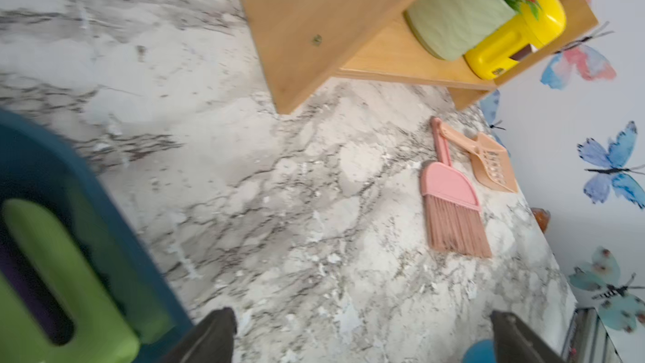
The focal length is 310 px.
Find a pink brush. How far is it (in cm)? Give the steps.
Pixel: (455, 229)
Endpoints: (430, 120), (461, 253)
Span in pixels = sqrt((461 - 430)**2 + (253 - 120)**2) = 137 px
Actual span ~ 18.5 cm
Depth = focal length * actual span / span in pixels = 310 * 18.5 / 137 = 41.9 cm
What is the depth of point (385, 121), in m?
0.394
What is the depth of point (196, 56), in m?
0.255
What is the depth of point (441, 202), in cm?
39.0
